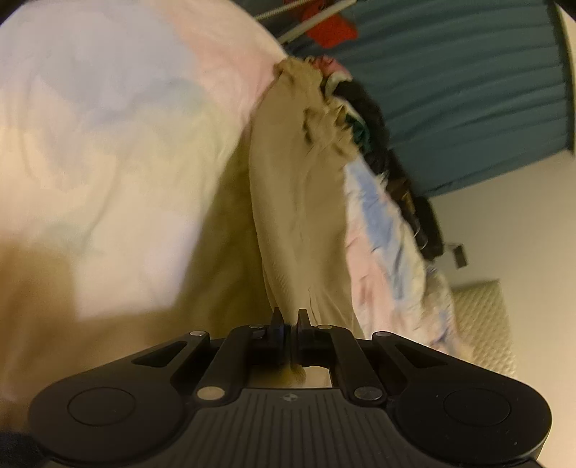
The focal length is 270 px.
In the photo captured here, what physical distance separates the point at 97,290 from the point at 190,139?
194 mm

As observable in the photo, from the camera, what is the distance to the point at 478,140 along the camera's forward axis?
1559 millimetres

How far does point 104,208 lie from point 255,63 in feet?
1.43

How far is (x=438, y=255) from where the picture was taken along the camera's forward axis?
1.82m

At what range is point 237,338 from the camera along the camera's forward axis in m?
0.10

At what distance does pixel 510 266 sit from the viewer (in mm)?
1404

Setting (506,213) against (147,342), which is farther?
(506,213)

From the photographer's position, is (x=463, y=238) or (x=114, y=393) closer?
(x=114, y=393)

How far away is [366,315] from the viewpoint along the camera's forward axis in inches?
20.40

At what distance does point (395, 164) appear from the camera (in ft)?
6.01

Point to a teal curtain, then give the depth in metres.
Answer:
(468,90), 1.270 metres

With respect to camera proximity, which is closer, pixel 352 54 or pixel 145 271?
pixel 145 271

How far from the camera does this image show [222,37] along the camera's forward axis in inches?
14.66

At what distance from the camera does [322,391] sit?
6.2 centimetres

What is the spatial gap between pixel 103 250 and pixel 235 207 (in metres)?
0.16

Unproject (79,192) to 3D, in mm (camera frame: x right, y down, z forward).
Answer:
(-163, -43, 157)

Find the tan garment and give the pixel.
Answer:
[299,201]

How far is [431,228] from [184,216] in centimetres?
203.5

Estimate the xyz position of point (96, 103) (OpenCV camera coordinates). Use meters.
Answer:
(-0.184, -0.138, 0.177)
